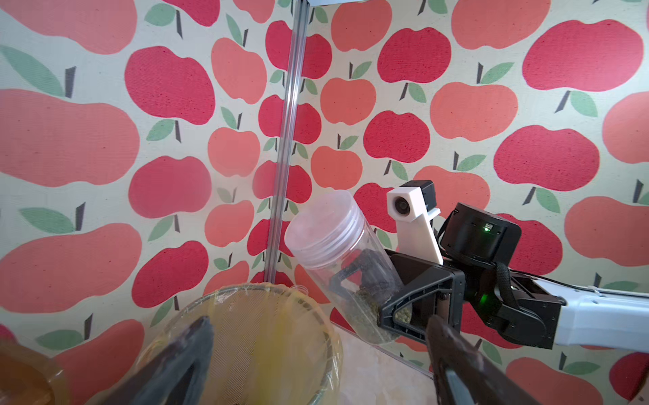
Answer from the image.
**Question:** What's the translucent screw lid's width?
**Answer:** 5.6 cm.

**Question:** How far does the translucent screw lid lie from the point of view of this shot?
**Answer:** 15.7 cm.

